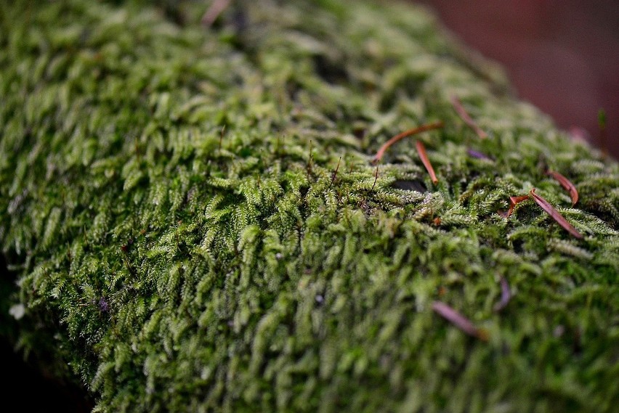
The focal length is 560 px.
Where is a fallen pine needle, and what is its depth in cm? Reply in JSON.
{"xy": [404, 136], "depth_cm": 13.0}
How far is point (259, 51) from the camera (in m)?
0.15
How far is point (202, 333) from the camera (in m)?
0.10
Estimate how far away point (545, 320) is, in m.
0.09
